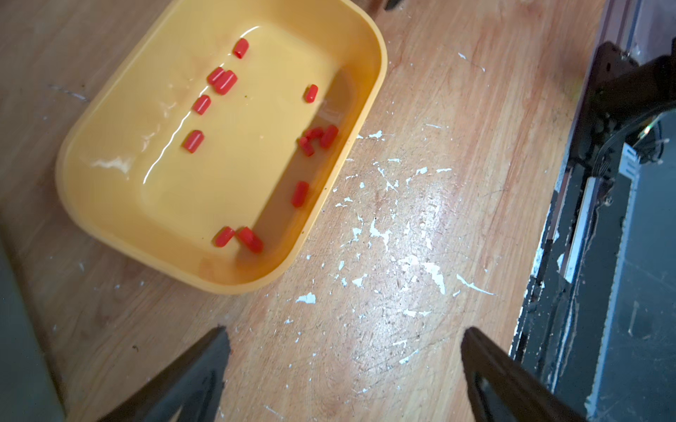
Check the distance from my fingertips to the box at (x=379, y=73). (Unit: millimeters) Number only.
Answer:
196
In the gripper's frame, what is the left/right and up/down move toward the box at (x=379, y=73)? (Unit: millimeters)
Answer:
34 to the right / 91 up
